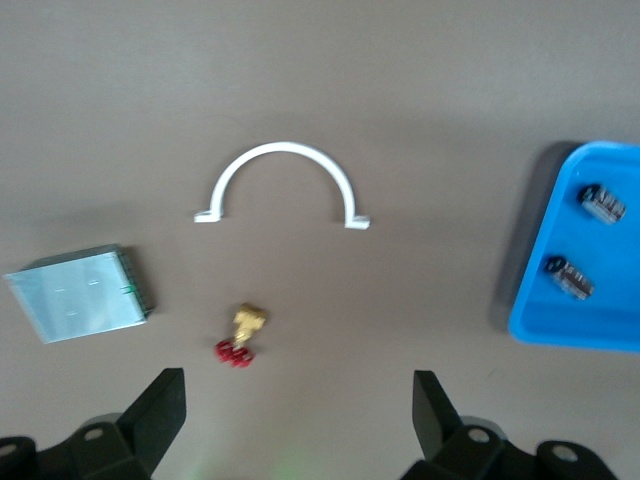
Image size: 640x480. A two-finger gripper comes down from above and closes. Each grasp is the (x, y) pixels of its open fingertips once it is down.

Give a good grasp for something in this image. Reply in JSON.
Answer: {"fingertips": [[285, 158], [286, 131]]}

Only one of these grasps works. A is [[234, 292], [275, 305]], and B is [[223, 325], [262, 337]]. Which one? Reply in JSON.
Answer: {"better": "B", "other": "misses"}

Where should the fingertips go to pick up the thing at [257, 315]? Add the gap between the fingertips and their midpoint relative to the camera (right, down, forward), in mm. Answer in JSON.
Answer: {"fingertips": [[229, 324], [258, 334]], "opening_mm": 41, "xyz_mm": [-106, 114, 515]}

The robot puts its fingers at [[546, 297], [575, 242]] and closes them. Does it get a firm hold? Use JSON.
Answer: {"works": true}

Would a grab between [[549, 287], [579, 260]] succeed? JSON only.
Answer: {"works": true}

